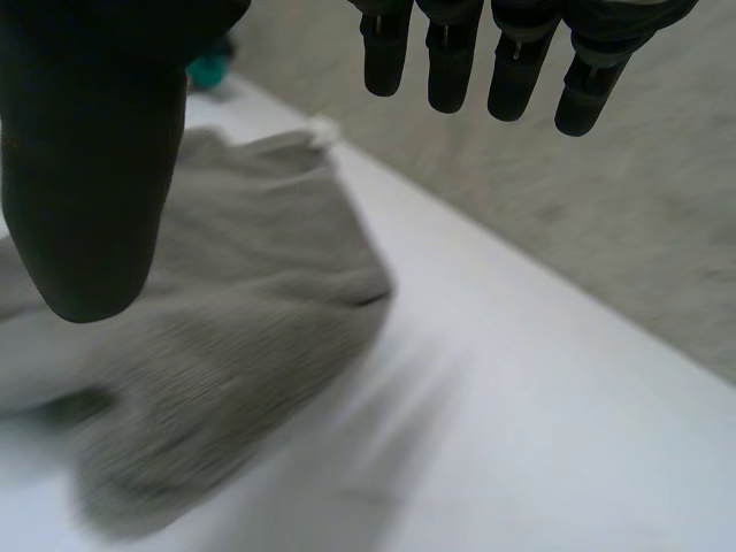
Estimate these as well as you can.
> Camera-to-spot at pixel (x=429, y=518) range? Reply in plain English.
Estimated at 25.1 cm.
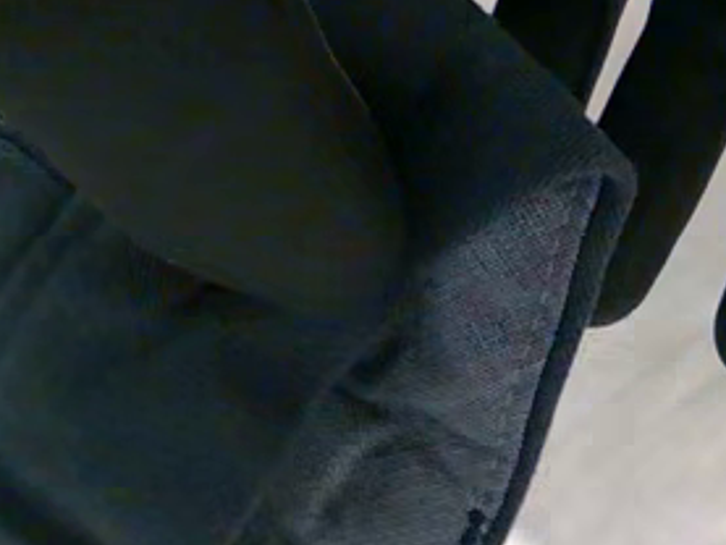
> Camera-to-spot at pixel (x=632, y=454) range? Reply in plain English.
Estimated at 53.5 cm.
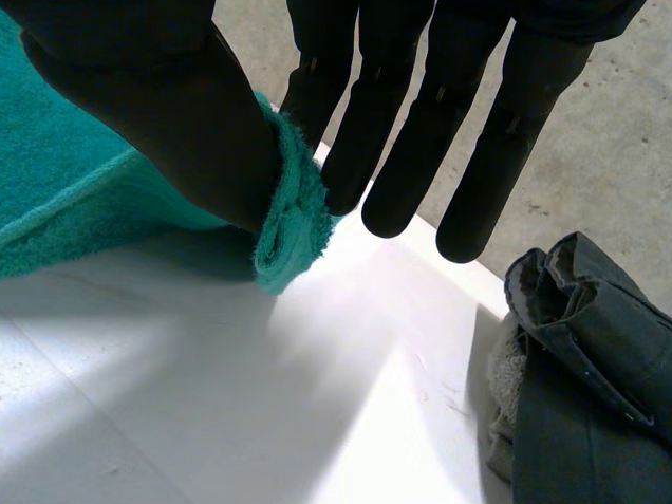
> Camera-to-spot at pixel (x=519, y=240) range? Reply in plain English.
Estimated at 59.1 cm.
